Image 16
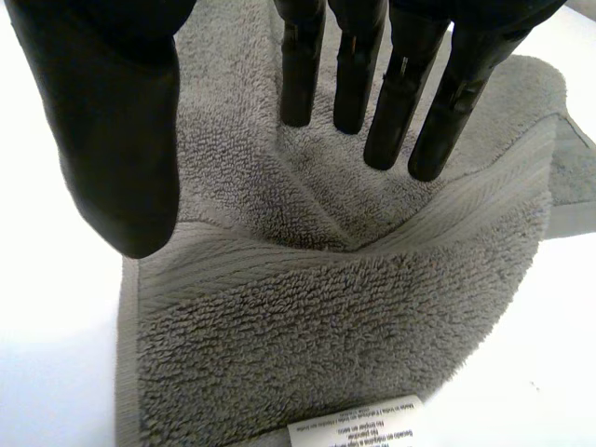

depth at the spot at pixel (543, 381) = 16.4 centimetres
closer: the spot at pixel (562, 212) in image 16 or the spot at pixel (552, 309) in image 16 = The spot at pixel (552, 309) in image 16
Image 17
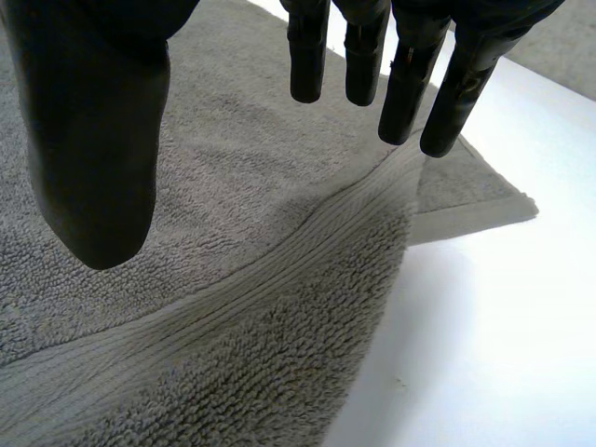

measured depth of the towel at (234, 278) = 15.5 centimetres
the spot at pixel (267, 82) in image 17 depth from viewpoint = 32.3 centimetres
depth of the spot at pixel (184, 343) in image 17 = 13.0 centimetres
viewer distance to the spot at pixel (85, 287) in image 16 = 17.0 centimetres
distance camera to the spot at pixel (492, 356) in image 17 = 18.3 centimetres
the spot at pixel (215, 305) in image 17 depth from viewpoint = 14.3 centimetres
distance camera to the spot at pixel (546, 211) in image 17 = 28.8 centimetres
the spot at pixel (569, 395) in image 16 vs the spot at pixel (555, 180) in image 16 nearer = The spot at pixel (569, 395) in image 16
